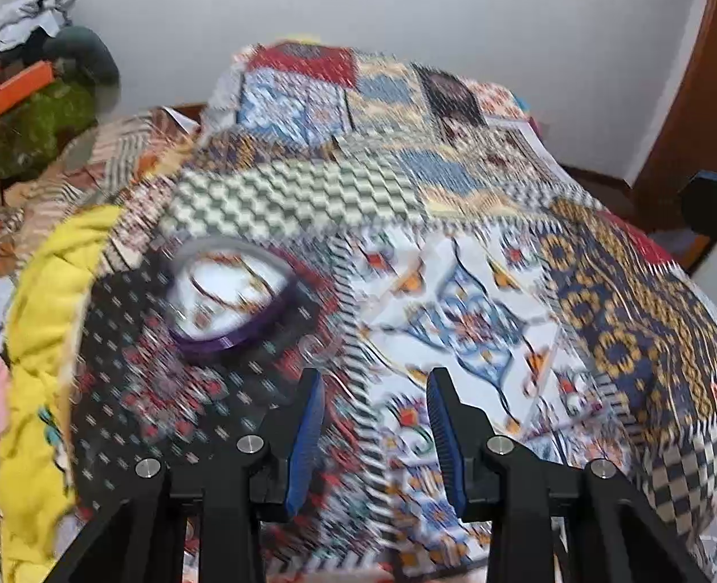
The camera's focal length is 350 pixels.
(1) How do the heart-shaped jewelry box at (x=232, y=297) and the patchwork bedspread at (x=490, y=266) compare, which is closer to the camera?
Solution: The heart-shaped jewelry box.
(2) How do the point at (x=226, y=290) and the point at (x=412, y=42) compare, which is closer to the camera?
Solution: The point at (x=226, y=290).
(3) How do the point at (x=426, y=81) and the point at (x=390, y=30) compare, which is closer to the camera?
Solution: The point at (x=426, y=81).
